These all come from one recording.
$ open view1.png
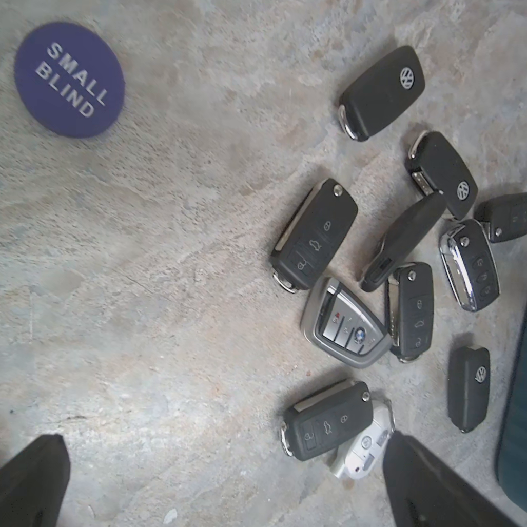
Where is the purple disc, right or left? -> left
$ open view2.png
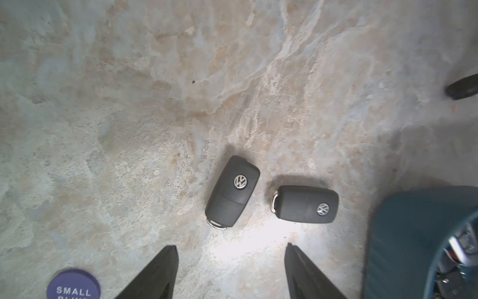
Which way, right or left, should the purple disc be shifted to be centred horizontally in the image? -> right
